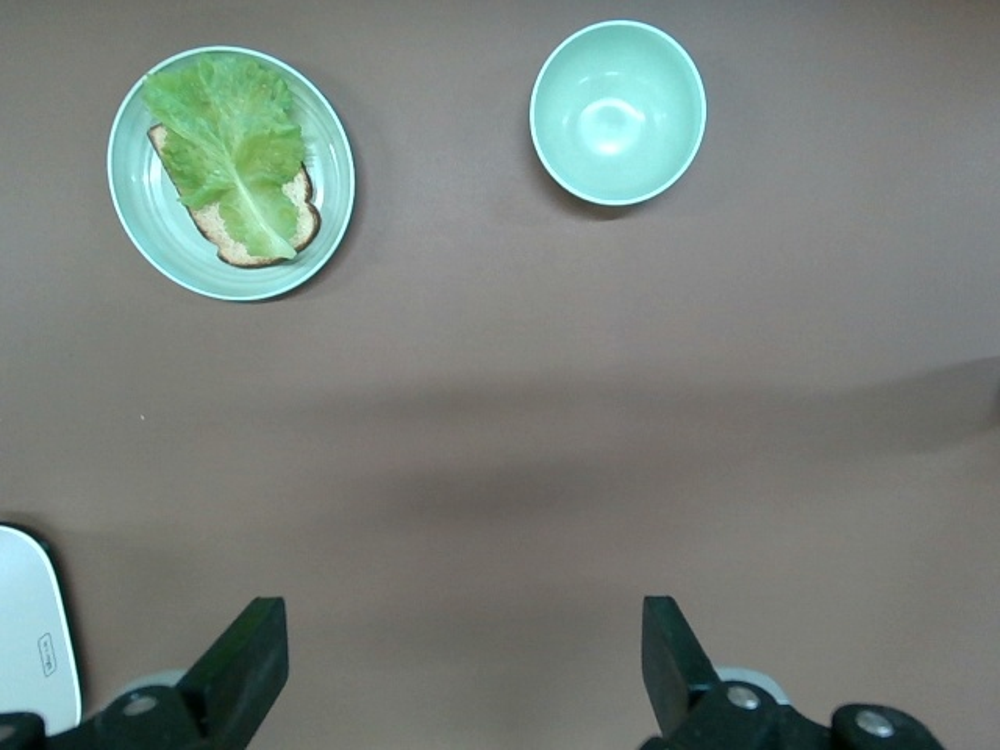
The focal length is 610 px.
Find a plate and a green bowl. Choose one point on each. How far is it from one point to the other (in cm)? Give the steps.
Plate: at (158, 225), depth ≈ 50.4 cm
Green bowl: at (619, 108), depth ≈ 50.0 cm
Gap in the image plane ≈ 39.7 cm
Depth gap = 50.4 - 50.0 = 0.4 cm
Straight-line distance = √(gap in the image plane² + depth gap²) = √(39.7² + 0.4²) = 39.7 cm
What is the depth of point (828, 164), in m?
0.522
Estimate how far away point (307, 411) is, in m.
0.551
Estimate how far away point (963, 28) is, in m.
0.505
